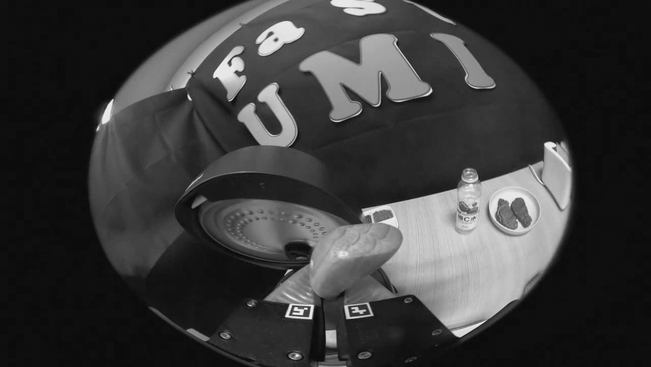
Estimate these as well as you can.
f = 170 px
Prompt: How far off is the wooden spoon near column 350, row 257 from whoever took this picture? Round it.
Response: 0.07 m.

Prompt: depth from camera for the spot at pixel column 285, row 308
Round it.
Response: 0.06 m.

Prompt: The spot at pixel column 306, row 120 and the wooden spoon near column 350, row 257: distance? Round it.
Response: 0.57 m.

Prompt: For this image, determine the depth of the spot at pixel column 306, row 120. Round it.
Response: 0.54 m.

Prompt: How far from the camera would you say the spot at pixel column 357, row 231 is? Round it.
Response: 0.08 m.

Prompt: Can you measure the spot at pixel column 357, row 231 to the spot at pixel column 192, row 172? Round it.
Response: 0.99 m.

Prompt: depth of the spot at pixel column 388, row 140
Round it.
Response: 0.48 m.

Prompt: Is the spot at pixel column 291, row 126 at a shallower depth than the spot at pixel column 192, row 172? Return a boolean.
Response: True

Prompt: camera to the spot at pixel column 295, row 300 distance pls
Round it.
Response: 0.08 m.

